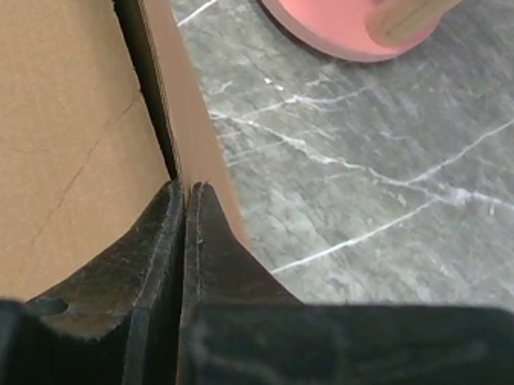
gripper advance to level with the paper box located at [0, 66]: 46 millimetres
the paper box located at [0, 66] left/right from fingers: 57 millimetres left
